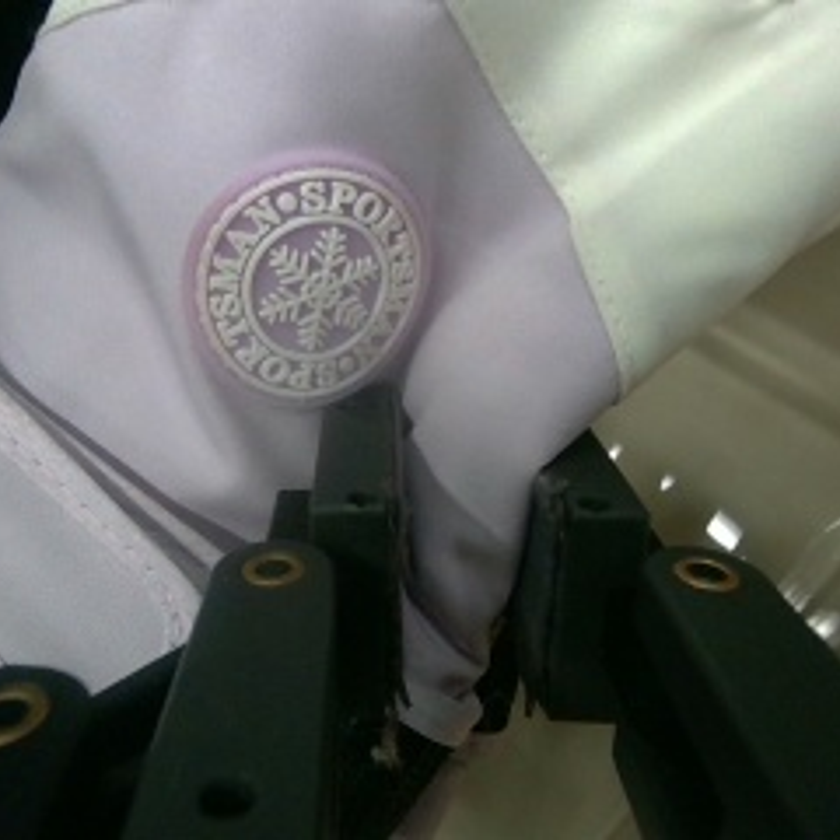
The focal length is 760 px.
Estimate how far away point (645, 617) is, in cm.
7.3
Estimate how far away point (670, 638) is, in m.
0.067
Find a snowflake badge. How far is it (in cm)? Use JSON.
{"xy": [306, 253], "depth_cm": 8.3}
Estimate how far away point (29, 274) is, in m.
0.085
